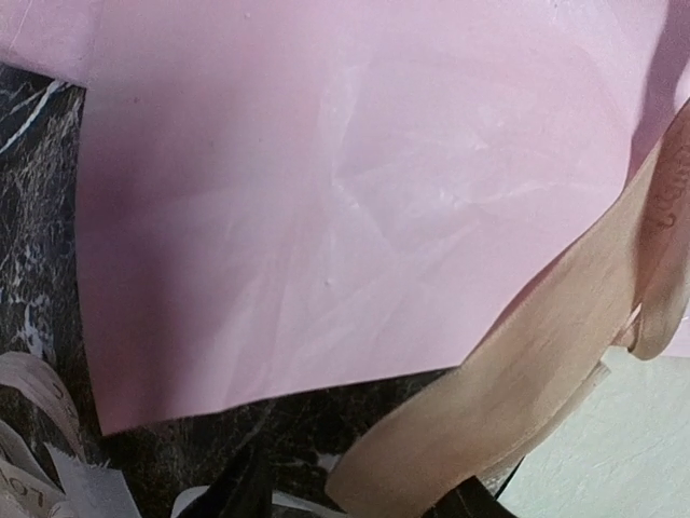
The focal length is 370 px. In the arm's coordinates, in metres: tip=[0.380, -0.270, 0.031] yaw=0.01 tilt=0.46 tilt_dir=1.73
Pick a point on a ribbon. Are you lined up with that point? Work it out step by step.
Ribbon: at (539, 389)
Going straight down, the gripper lands at: (347, 434)
Gap right in the image ≈ 0.049 m
Gap up in the image ≈ 0.021 m
Image right, in the arm's axes = (cos(yaw), sin(yaw)) = (cos(0.01), sin(0.01)) = (1.000, 0.010)
Image up, in the arm's axes = (-sin(yaw), cos(yaw)) = (-0.010, 1.000)
Move = gap right × image right + gap up × image up = 0.049 × (1.000, 0.010) + 0.021 × (-0.010, 1.000) = (0.049, 0.021) m
Target = tip + move = (0.380, -0.270) + (0.049, 0.021) = (0.429, -0.249) m
Distance to move = √(0.049² + 0.021²) = 0.053 m
Lined up (within 0.02 m)? 0.053 ≥ 0.02, so no
